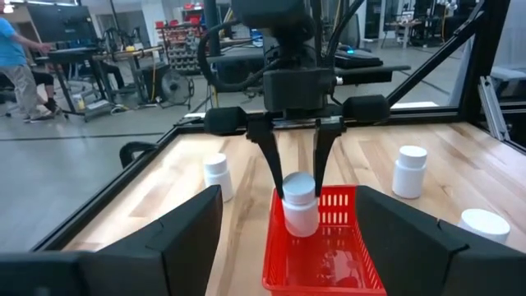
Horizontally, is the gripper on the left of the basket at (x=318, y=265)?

yes

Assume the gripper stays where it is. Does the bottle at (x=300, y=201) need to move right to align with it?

no

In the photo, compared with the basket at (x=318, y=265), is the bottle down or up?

up

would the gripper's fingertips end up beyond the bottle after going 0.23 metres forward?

yes

